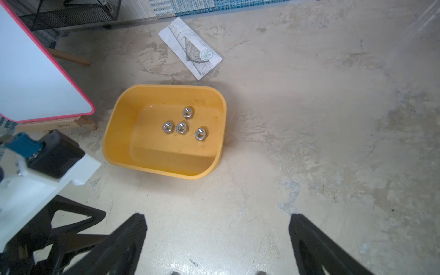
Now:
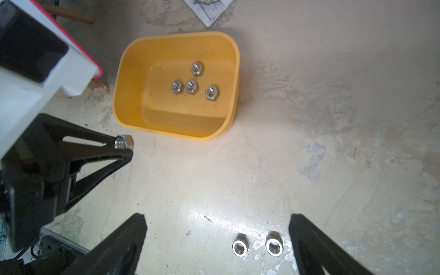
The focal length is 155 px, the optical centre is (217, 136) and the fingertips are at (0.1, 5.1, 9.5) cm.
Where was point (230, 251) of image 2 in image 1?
out of view
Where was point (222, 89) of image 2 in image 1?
[210, 131]
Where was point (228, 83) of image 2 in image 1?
[216, 127]
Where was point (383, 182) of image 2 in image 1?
[348, 215]
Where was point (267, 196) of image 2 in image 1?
[253, 234]
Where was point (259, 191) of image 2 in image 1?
[244, 229]
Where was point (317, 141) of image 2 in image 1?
[292, 179]
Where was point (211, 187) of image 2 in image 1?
[198, 226]
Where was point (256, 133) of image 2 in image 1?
[240, 171]
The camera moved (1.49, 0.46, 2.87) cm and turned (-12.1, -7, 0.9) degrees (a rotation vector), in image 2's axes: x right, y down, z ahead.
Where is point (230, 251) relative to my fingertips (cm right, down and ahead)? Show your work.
In image 1: out of view, so can't triangulate
Depth ≈ 27.3 cm
Right of the camera ≈ 2.3 cm
Down from the camera ≈ 19.0 cm
From the fingertips = (right, down, depth) - fingertips = (2.3, 19.0, 27.3) - (0.1, 5.1, 9.5) = (2.2, 13.9, 17.8) cm
Between the fingers? no
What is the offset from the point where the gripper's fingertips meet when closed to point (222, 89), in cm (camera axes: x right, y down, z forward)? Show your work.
In image 1: (210, 131)
Lens distortion: small
Corrected for the turn = (210, 131) rotated by (12.1, 7, -0.9) degrees = (229, 97)
Disparity in y = 97 - 89 = 8 px, too small to triangulate
Depth ≈ 30.2 cm
Right of the camera ≈ 1.0 cm
Down from the camera ≈ -8.5 cm
From the fingertips = (right, down, depth) - fingertips = (1.0, -8.5, 30.2) - (0.1, 5.1, 9.5) = (0.9, -13.6, 20.7) cm
Between the fingers? no
